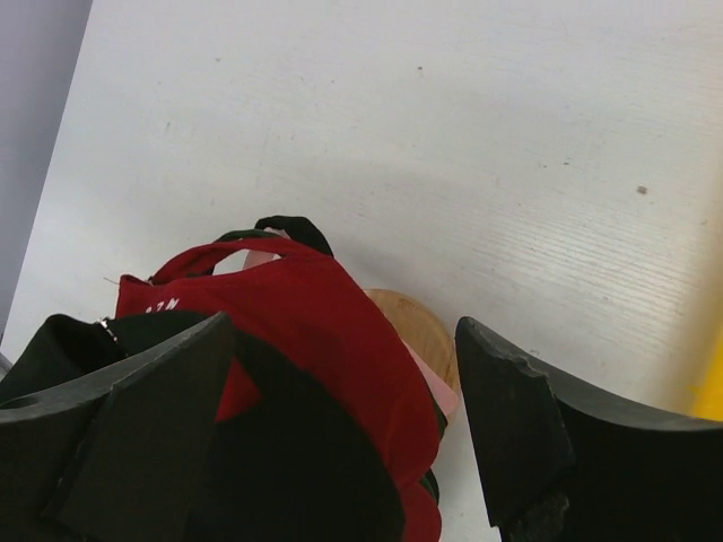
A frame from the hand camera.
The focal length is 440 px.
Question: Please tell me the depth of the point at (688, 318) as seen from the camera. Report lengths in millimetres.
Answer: Approx. 301 millimetres

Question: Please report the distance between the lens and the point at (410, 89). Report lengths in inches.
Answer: Approx. 15.6 inches

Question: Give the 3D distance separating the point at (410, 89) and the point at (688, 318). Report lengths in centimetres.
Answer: Approx. 28.4 centimetres

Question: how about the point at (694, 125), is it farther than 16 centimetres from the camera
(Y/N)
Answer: Y

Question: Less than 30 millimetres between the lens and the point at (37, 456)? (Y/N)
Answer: N

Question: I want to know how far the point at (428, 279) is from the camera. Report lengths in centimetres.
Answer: Approx. 38.2 centimetres

